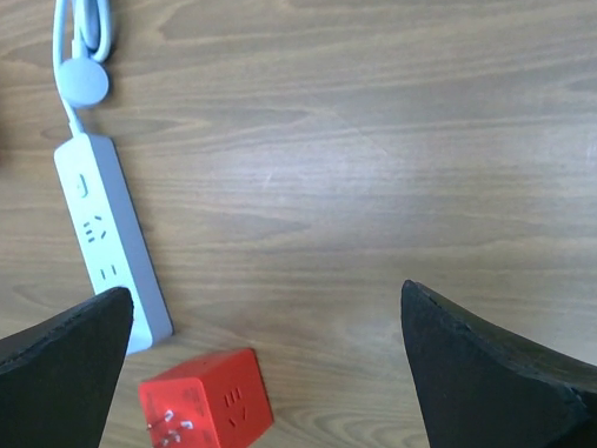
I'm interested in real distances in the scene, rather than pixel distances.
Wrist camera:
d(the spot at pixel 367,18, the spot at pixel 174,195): 18.4cm
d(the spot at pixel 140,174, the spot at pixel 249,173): 9.9cm
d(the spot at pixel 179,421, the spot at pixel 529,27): 30.4cm
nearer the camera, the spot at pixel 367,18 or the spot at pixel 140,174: The spot at pixel 367,18
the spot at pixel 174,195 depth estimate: 35.2cm
